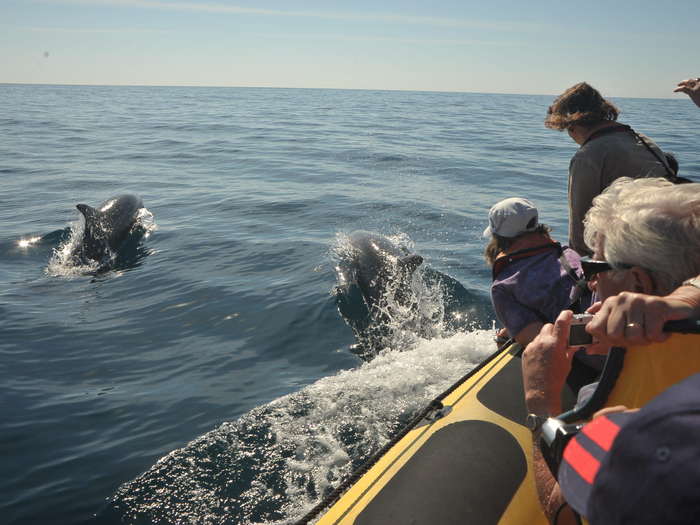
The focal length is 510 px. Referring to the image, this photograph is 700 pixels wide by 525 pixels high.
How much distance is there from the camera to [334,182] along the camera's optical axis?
16.2m

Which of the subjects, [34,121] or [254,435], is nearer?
[254,435]

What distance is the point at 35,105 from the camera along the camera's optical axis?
2032 inches

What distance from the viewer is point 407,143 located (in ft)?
82.9

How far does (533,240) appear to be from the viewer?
10.5 ft

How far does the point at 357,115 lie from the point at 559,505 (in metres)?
42.6

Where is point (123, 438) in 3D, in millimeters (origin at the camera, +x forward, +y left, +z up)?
(4575, 2062, -1597)

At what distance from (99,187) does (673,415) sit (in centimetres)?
1768

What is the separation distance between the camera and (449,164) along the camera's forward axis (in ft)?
62.5

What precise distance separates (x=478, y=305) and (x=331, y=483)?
13.2ft

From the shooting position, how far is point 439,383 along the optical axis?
5.06m

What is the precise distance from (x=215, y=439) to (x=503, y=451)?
2.73 m

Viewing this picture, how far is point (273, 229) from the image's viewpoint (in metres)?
11.2

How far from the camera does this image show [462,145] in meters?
24.3

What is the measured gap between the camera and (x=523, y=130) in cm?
3109

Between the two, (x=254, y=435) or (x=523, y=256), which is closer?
(x=523, y=256)

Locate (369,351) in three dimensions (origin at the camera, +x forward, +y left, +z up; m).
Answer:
(6.12, -0.23, -1.08)

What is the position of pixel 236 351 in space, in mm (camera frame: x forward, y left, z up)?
(6218, 1395, -1098)

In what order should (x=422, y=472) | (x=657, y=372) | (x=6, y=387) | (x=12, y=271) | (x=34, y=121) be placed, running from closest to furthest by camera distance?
(x=657, y=372)
(x=422, y=472)
(x=6, y=387)
(x=12, y=271)
(x=34, y=121)

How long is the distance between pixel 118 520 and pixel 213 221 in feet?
29.0

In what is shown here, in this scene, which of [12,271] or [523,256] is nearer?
[523,256]

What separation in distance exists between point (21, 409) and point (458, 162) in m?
17.3

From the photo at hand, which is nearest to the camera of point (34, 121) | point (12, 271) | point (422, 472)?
point (422, 472)
